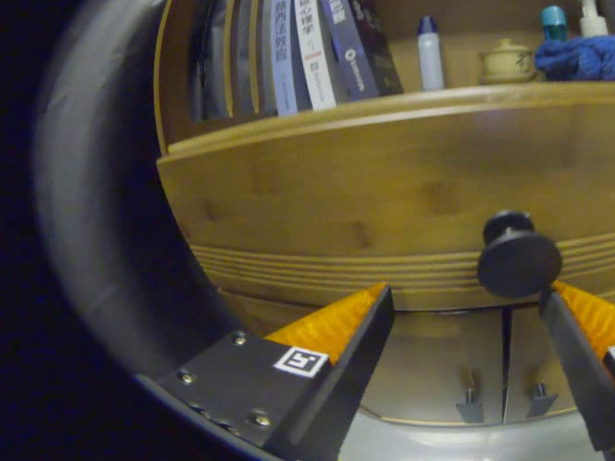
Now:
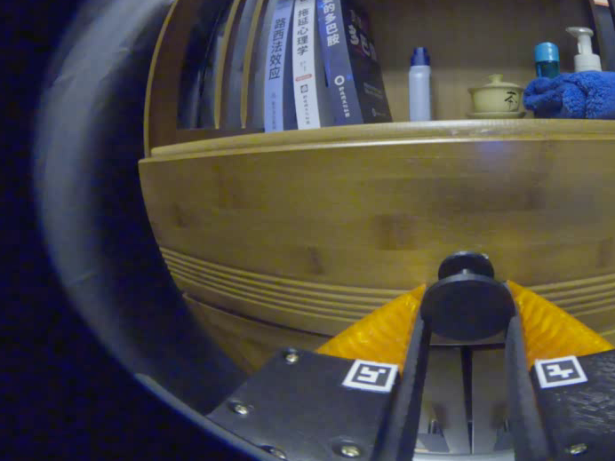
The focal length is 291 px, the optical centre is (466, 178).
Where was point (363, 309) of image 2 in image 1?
[412, 278]
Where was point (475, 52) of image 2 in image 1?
[480, 19]
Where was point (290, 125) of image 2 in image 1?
[304, 104]
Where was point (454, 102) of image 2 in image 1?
[464, 67]
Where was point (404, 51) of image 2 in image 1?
[408, 20]
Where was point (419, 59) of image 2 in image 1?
[427, 28]
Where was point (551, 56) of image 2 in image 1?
[558, 20]
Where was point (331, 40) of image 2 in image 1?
[336, 17]
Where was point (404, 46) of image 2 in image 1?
[408, 16]
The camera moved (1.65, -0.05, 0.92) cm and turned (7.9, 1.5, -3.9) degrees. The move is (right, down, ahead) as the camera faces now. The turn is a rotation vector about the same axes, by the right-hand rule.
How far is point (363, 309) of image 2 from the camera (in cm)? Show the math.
Same point in image 1: (412, 278)
Lens distortion: too large to triangulate
Depth by eye ≈ 14.0 cm
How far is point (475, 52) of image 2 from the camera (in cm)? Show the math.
Same point in image 1: (480, 19)
Lens distortion: too large to triangulate
Depth by eye ≈ 47.1 cm
